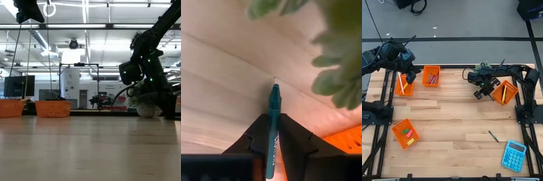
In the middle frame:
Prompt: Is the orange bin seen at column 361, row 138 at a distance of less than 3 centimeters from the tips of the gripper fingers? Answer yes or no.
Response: no

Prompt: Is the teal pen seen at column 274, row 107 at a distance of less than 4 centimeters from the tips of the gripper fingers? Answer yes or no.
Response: yes

